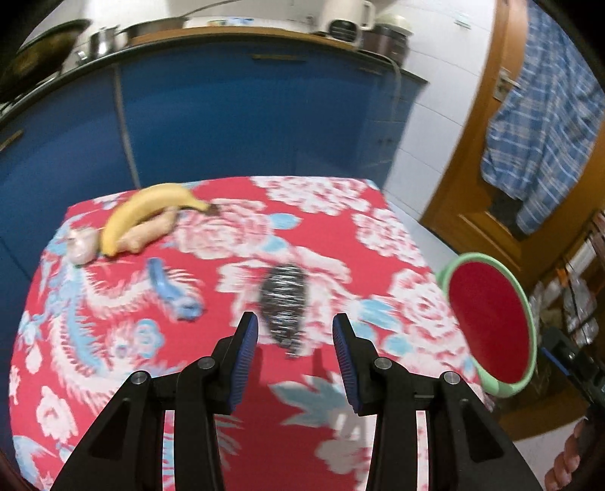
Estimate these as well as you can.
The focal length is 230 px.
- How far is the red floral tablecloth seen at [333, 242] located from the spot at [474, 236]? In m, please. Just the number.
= 1.163
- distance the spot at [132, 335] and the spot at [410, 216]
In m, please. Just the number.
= 1.439
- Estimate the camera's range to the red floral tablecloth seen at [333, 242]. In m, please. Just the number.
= 0.276
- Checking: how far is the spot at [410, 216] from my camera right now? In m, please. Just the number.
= 1.291
